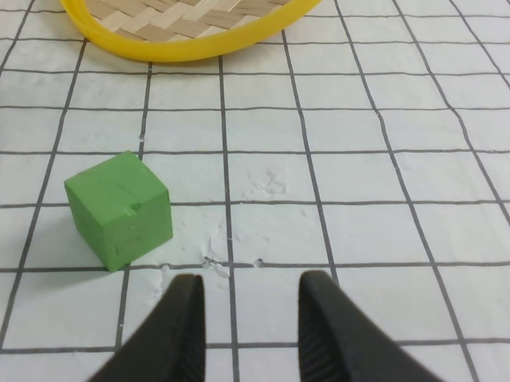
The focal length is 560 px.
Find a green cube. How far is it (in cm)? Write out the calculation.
Position in the image: (119, 208)
Edges: (95, 165), (148, 252)
Span in pixels = √((148 - 95)² + (252 - 165)²) = 102 px
Real span ≈ 4.7 cm
Depth = focal length × real span / span in pixels = 560 × 4.7 / 102 = 25.8 cm
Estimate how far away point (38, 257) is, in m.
0.265
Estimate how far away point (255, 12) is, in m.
0.405
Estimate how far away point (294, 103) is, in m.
0.358
